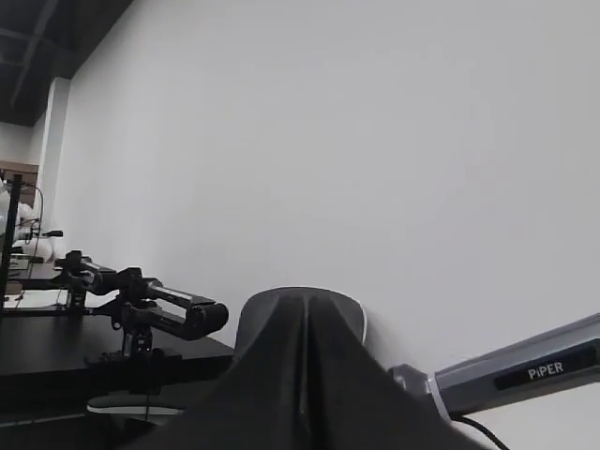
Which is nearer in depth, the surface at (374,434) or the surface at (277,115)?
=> the surface at (374,434)
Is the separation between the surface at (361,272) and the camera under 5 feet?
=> yep
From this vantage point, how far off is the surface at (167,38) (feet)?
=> approximately 7.7 feet
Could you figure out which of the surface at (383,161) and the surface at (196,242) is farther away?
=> the surface at (196,242)
